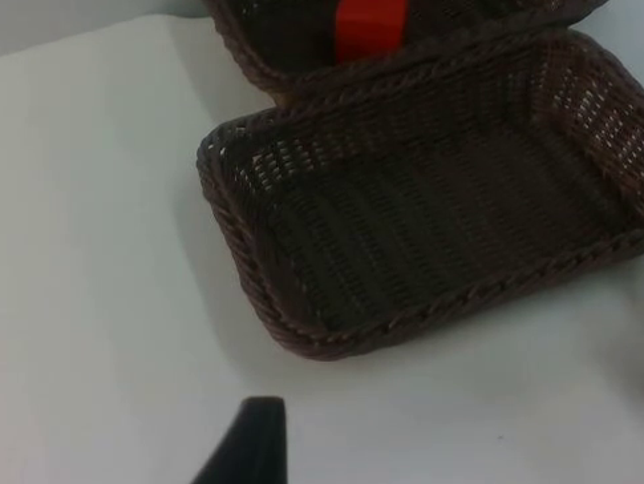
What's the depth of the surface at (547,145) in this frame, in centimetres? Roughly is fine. 58
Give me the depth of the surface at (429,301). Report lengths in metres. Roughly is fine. 0.44
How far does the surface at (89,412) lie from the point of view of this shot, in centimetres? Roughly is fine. 48
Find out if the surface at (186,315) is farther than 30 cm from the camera Yes
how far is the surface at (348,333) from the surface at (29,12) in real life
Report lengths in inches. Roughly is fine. 16
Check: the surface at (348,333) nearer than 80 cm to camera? Yes
